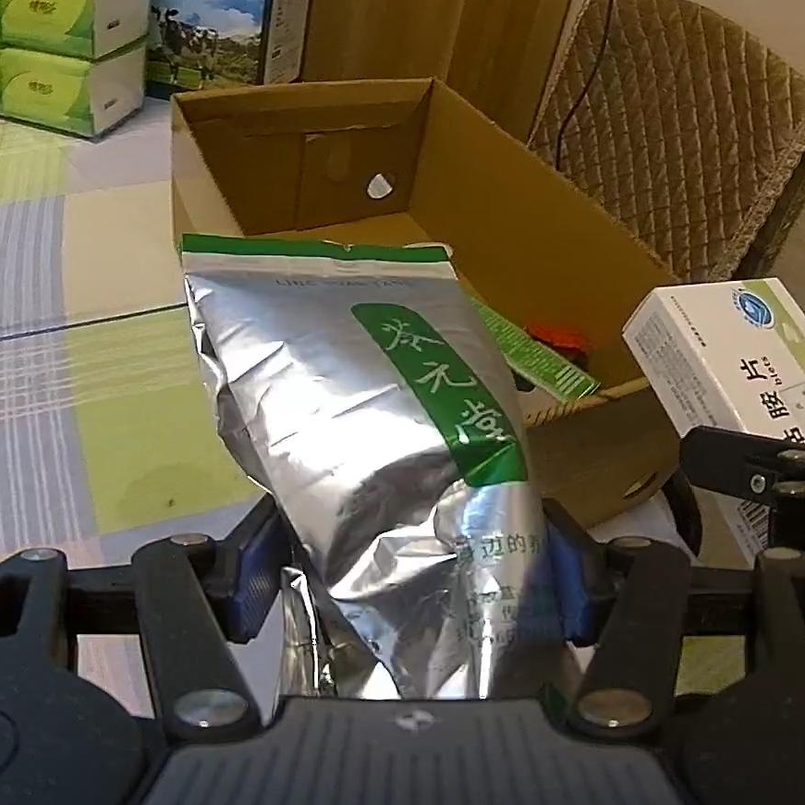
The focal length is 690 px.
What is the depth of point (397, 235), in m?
0.582
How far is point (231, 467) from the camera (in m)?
0.379
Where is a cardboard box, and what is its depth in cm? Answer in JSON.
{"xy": [358, 162], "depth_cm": 54.5}
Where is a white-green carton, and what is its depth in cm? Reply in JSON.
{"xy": [727, 353], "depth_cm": 20.7}
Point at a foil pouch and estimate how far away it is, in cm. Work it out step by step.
Pixel: (358, 378)
Opposite edges: (262, 486), (522, 425)
Span in pixels = sqrt((522 - 262)^2 + (486 - 425)^2) = 267 px
True span: about 5.3 cm
Depth = focal length * true span / span in pixels = 690 * 5.3 / 267 = 13.7 cm
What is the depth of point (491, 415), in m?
0.138
